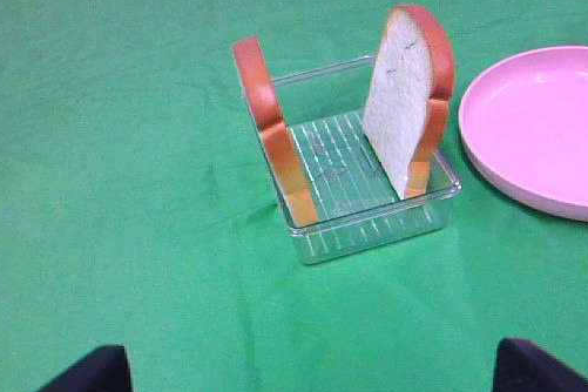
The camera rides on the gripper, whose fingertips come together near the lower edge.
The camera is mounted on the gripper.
the bread at pixel (404, 121) horizontal offset from tool tip (cm; positive means left) ... -7.9
range to the bread at pixel (404, 121) (cm) ... 45.3
